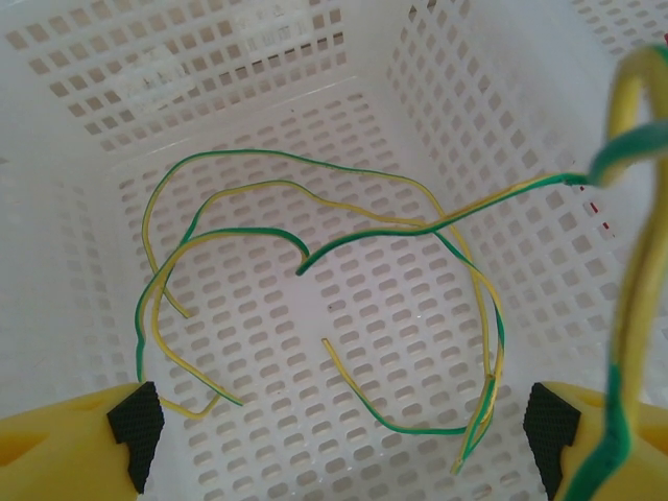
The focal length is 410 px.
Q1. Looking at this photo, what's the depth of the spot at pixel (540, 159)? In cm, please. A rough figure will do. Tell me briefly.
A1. Roughly 17 cm from the viewpoint.

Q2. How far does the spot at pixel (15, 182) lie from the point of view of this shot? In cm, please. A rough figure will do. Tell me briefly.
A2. That's 20 cm.

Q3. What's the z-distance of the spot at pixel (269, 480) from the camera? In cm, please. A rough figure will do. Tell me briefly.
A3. Maybe 21 cm.

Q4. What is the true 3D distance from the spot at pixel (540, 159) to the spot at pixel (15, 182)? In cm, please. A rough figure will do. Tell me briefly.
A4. Around 24 cm, point to point.

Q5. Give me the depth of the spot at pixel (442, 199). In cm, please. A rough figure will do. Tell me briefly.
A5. 24 cm.

